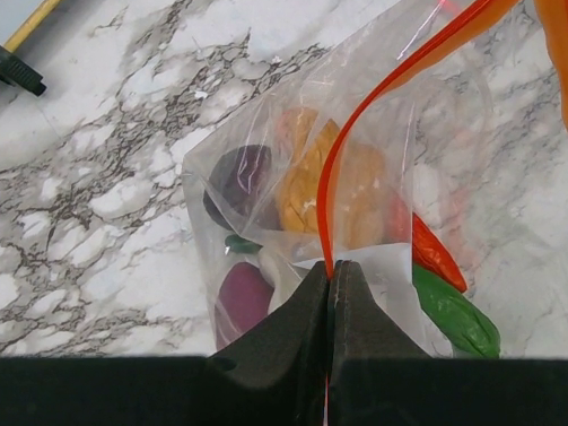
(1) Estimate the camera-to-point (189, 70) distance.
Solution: 0.341 m.
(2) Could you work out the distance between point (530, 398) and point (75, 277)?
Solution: 0.321 m.
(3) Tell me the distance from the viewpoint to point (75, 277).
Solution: 0.317 m.
